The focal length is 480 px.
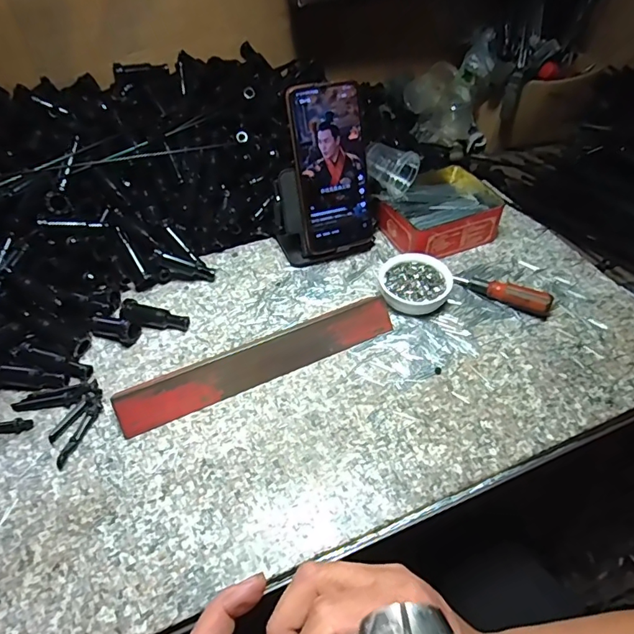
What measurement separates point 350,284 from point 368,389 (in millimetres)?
139

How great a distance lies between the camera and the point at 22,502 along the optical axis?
36.7cm

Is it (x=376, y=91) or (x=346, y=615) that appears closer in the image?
(x=346, y=615)

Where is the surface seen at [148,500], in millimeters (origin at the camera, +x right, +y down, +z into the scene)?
(-128, 139, 366)

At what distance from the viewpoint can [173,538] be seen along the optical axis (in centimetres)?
34.5

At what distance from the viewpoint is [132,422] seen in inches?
15.83

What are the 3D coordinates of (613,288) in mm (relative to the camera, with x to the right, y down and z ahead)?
(318, -30, 518)

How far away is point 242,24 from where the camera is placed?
643mm

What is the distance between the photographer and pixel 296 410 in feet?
1.370

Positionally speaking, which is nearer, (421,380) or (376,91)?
(421,380)

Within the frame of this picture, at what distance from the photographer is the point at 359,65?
80.1 cm

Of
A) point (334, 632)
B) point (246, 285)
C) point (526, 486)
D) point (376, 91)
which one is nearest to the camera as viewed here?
point (334, 632)

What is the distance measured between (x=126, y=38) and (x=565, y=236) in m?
0.609

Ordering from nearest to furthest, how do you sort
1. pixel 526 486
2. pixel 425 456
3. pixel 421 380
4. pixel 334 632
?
pixel 334 632 → pixel 425 456 → pixel 421 380 → pixel 526 486

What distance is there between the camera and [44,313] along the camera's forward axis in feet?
1.518

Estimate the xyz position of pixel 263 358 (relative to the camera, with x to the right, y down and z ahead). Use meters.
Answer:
(-0.049, 0.038, 0.439)

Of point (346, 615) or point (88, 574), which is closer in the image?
point (346, 615)

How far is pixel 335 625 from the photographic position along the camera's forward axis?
210 millimetres

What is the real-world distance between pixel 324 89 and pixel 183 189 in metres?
0.190

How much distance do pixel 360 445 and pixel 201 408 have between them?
0.140 meters

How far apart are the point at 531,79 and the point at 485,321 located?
0.417 metres

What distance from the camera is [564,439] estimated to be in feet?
1.297

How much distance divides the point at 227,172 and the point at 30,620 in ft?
1.486
